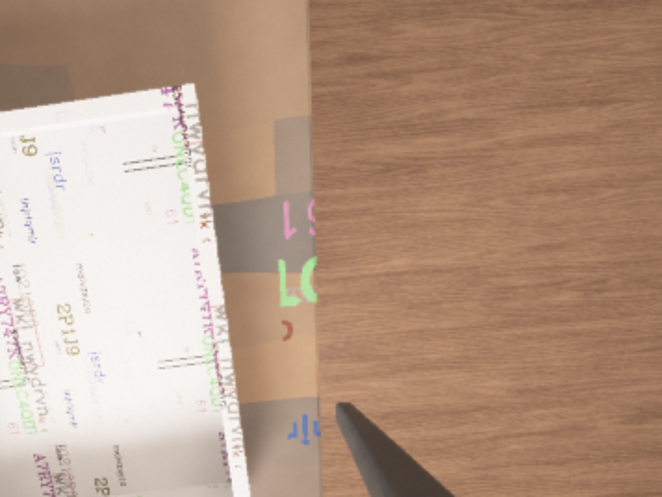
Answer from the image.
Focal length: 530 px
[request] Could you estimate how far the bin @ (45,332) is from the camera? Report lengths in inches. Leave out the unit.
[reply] 9.8
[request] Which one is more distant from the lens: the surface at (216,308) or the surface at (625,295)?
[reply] surface at (625,295)
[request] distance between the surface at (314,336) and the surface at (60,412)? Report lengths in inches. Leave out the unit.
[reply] 5.7
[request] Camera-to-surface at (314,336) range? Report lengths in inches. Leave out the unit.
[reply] 11.3
